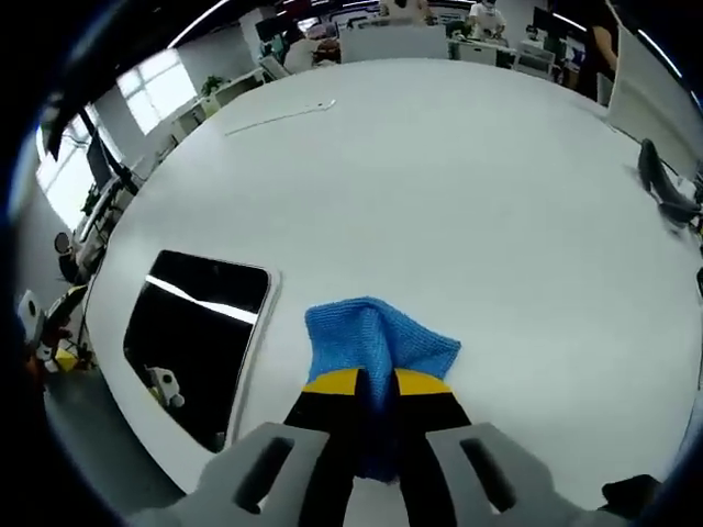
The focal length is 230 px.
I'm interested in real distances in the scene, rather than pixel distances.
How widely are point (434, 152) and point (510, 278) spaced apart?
16.8 centimetres

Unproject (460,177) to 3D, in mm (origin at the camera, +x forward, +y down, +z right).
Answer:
(206, -90, 98)

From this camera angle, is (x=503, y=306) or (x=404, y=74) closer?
(x=503, y=306)

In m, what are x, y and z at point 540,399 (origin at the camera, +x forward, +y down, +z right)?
(0.098, 0.086, 0.116)

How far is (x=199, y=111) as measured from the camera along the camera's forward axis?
273.5 centimetres

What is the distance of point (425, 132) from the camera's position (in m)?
0.261

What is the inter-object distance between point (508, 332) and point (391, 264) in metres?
0.097

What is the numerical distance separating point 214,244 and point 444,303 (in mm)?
237

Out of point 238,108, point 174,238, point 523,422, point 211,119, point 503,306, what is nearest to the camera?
point 523,422

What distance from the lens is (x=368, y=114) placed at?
317 millimetres

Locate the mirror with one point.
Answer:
(199,338)

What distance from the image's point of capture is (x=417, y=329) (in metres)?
0.112

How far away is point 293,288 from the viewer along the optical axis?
0.561ft

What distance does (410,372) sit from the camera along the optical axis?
10.2 cm

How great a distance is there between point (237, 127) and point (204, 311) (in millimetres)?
506

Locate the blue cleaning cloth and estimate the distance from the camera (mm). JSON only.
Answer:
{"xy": [376, 345], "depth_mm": 111}

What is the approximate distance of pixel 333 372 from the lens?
0.101 metres

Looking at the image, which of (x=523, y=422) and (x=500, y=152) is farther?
(x=500, y=152)

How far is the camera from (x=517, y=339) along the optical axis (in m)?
0.123
